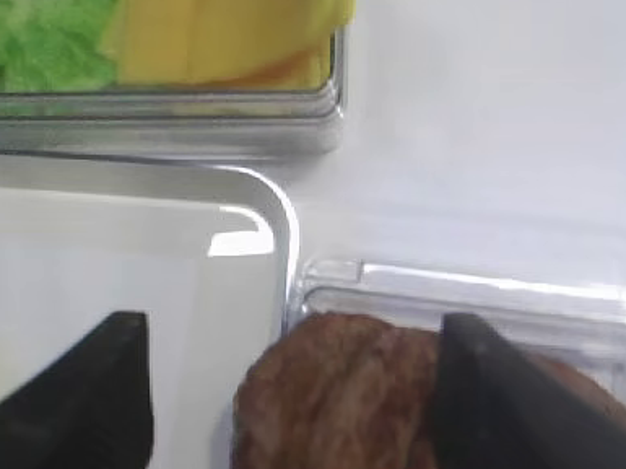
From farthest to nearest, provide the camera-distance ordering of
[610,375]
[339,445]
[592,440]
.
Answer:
[610,375], [339,445], [592,440]

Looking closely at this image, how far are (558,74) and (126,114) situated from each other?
0.592ft

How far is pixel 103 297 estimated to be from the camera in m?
0.335

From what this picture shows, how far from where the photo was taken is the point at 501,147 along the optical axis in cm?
32.9

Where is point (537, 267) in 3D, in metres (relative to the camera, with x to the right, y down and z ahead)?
(0.088, 0.013, 0.316)

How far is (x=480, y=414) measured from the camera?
0.321 ft

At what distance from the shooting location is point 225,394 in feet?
1.045

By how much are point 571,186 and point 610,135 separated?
0.026 metres

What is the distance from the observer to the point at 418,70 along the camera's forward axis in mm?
342

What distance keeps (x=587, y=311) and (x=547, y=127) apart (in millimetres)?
81

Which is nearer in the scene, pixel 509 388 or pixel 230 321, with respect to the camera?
pixel 509 388

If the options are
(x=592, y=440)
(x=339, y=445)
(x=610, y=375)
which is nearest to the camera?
(x=592, y=440)

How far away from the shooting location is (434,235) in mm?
324

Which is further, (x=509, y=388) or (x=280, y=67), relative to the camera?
(x=280, y=67)

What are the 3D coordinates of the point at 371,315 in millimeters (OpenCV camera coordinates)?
(21, 28, 281)

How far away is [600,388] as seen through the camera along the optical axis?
0.277m

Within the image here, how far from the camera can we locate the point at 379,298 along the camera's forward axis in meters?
0.284

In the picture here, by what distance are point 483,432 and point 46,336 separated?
0.272 meters

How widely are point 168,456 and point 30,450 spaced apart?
25.0 centimetres

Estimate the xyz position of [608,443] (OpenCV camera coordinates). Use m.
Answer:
(0.030, 0.021, 0.081)

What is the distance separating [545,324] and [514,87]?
101mm

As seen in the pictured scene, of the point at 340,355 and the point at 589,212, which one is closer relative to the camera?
the point at 340,355

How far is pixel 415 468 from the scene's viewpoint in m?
0.254
